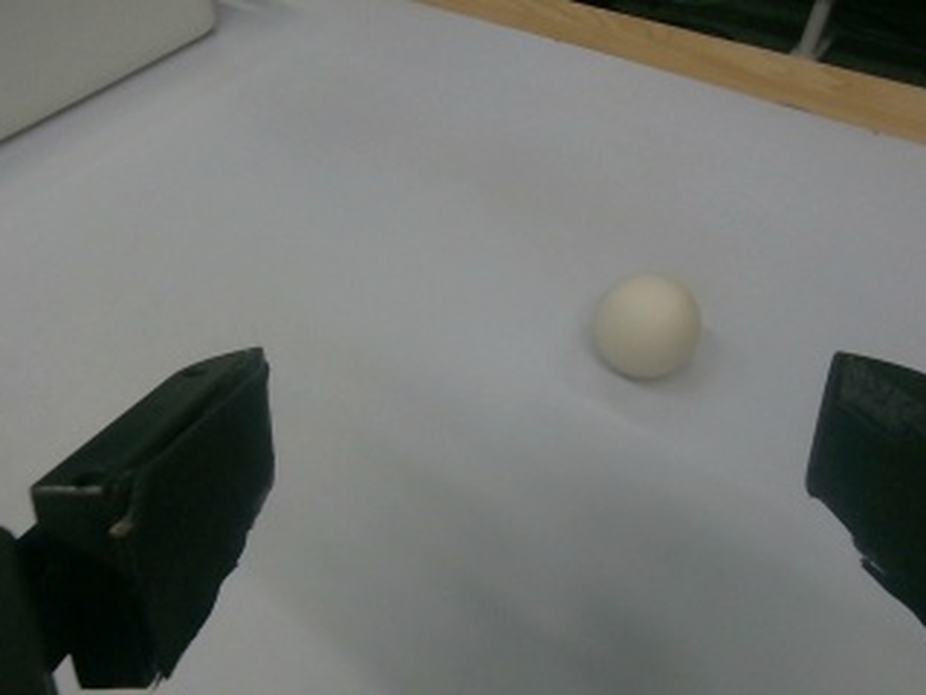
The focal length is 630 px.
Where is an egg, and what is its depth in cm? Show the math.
Position in the image: (646, 328)
Endpoints: (591, 327), (701, 327)
Size in pixels = 701 - 591 = 110 px
Physical size ~ 4.0 cm
Depth = focal length * physical size / size in pixels = 630 * 4.0 / 110 = 22.9 cm
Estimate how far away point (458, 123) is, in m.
0.369
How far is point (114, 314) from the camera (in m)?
0.286
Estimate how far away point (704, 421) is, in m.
0.242
